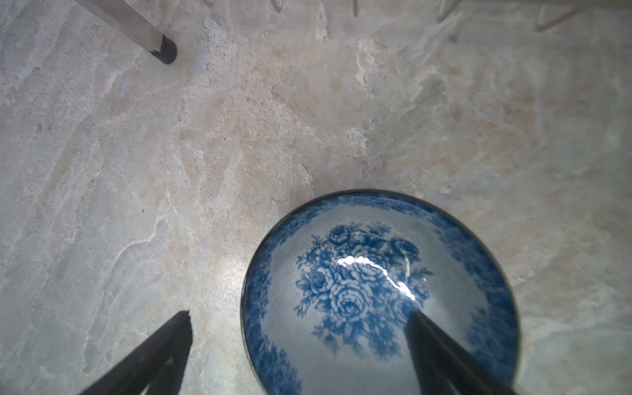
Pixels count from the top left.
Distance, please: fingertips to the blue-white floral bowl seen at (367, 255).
0.061 m
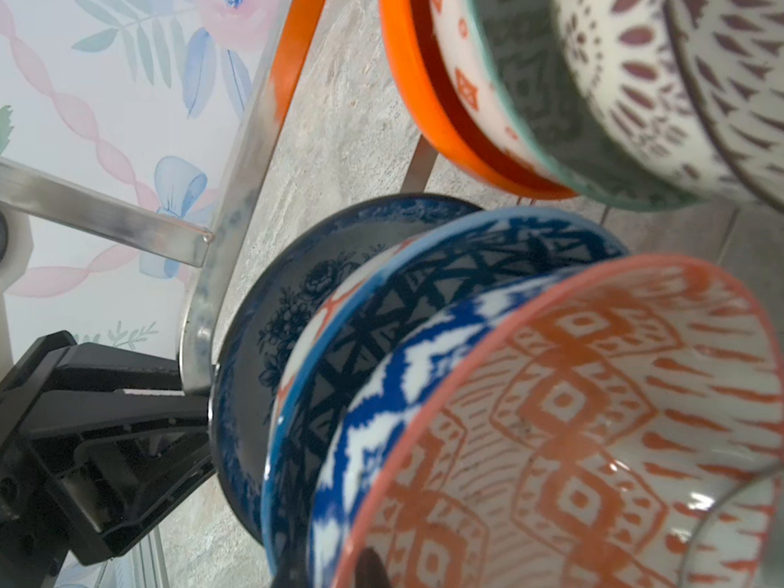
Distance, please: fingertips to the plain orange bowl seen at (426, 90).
0.108 m
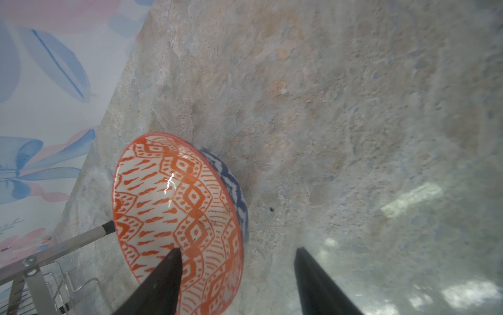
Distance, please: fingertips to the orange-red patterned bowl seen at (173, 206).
0.095 m
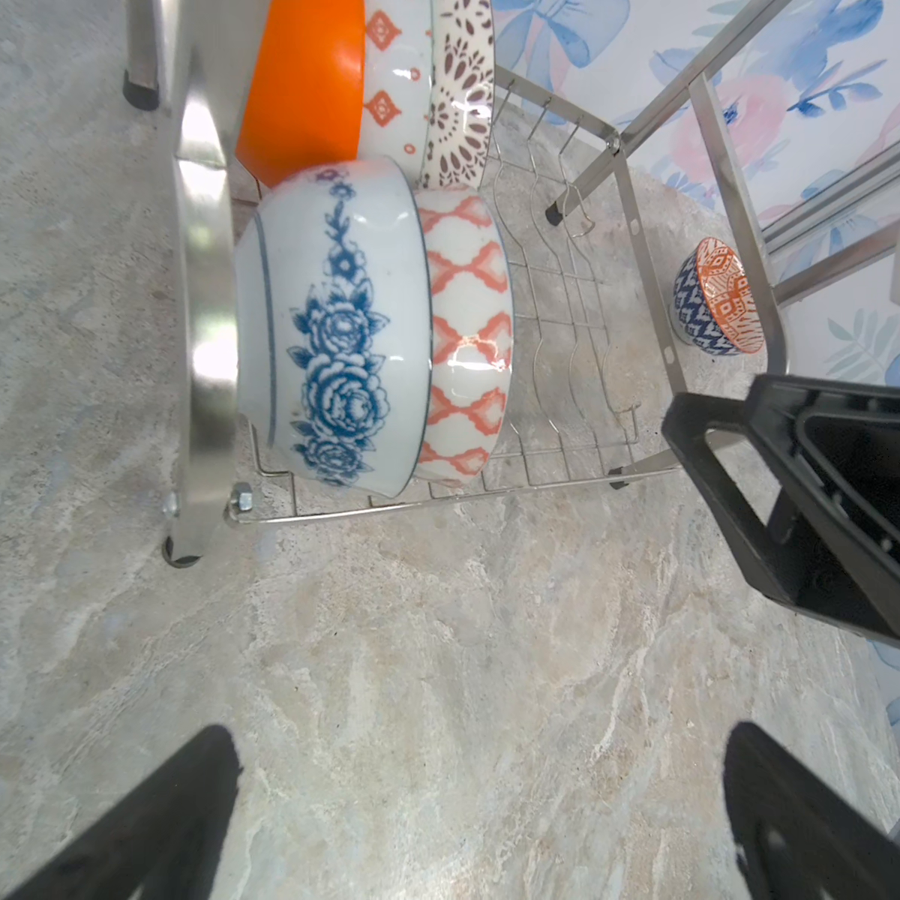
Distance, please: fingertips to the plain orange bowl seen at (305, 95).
0.215 m
